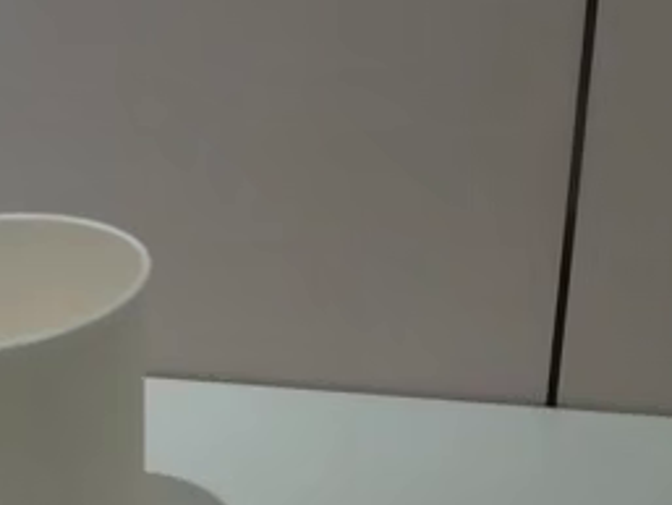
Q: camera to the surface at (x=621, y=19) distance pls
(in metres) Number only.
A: 0.356
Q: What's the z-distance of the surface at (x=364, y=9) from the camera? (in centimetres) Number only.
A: 37.4
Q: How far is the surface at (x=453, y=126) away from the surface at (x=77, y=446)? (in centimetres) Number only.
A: 18.3
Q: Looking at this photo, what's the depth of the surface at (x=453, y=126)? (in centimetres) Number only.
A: 38.6
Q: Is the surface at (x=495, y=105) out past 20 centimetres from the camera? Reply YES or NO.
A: YES
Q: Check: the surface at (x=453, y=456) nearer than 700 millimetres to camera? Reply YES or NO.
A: YES
